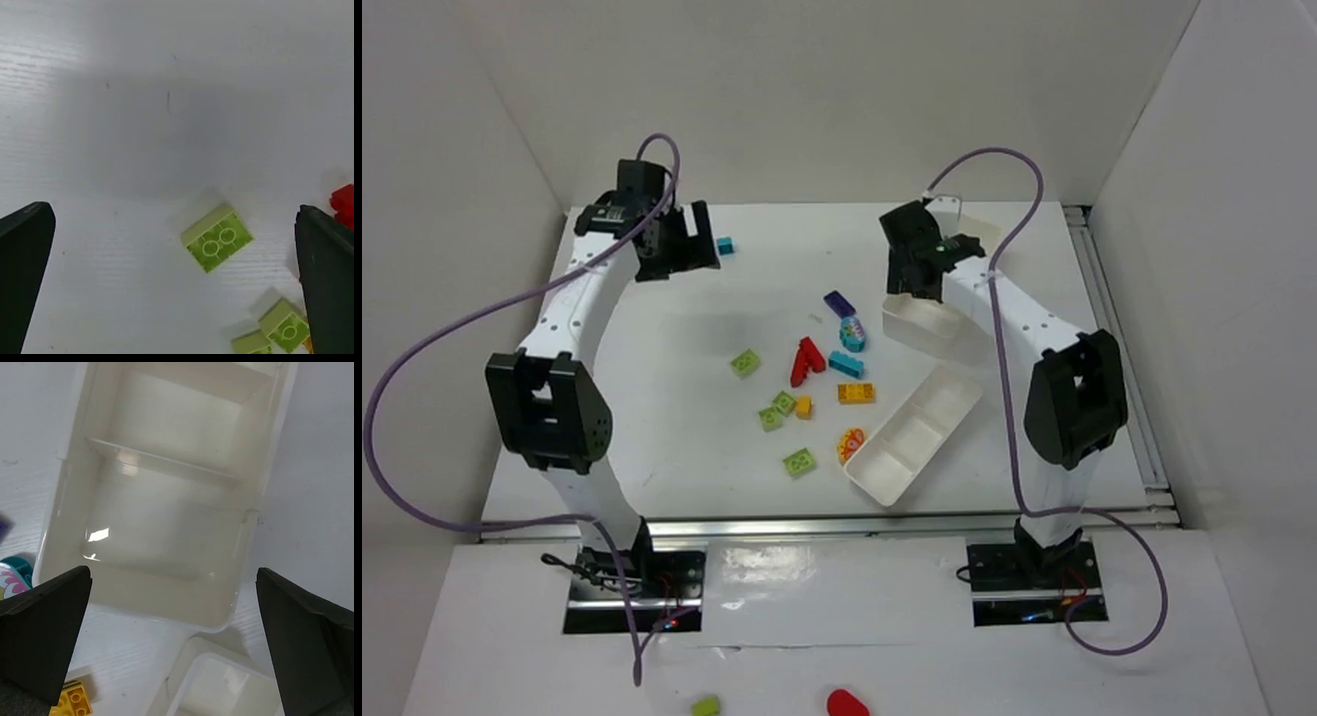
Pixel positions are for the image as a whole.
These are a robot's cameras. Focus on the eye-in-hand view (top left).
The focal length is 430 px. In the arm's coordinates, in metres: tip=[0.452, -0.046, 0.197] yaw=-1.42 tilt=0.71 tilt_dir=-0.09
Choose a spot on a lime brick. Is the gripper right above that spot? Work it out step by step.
Lime brick: pixel (216, 239)
Where the gripper would land: (129, 141)
Error right in the picture ≈ 0.063 m
Error up in the picture ≈ -0.075 m
Picture right, in the arm's axes = (cos(yaw), sin(yaw)) = (cos(-1.42), sin(-1.42)) = (0.150, -0.989)
Picture up, in the arm's axes = (-sin(yaw), cos(yaw)) = (0.989, 0.150)
Move = error right * picture right + error up * picture up = 0.063 * (0.150, -0.989) + (-0.075) * (0.989, 0.150) = (-0.065, -0.074) m
New position = tip + move = (0.452, -0.046) + (-0.065, -0.074) = (0.387, -0.120) m
Length of the move = sqrt((-0.065)^2 + (-0.074)^2) = 0.098 m
Lined up (within 0.02 m)? 0.098 >= 0.02, so no
